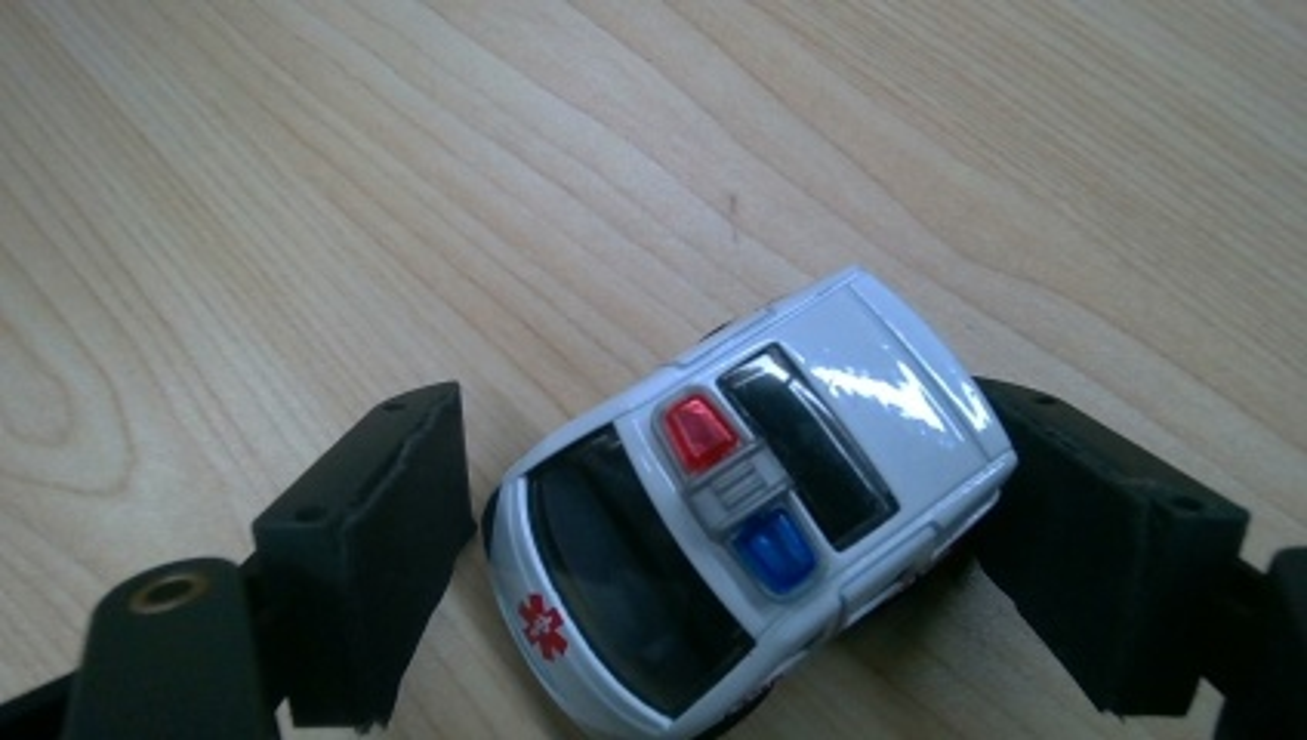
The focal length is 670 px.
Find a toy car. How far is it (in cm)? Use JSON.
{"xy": [713, 519], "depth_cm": 6.7}
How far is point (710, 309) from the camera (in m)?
0.113
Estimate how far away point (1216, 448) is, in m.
0.106
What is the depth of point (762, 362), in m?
0.071
